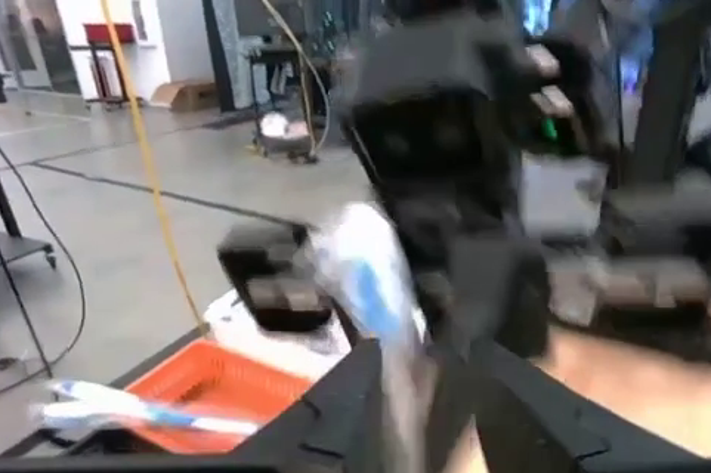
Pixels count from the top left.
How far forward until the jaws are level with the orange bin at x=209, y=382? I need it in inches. 12
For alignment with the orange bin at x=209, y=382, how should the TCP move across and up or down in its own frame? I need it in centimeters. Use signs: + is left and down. 18, 21
